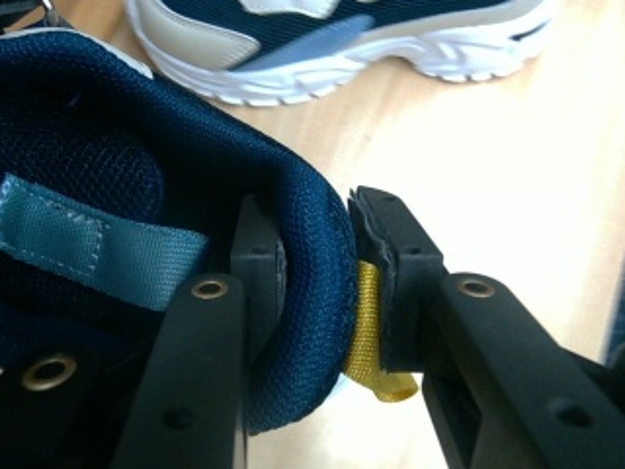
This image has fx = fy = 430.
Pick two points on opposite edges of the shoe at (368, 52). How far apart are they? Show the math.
True size ≈ 21.2 cm
Edges: (147, 52), (540, 52)
Apparent size = 540 - 147 = 393 px
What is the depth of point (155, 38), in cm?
19.3
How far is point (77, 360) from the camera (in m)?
0.062
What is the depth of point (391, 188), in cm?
22.5
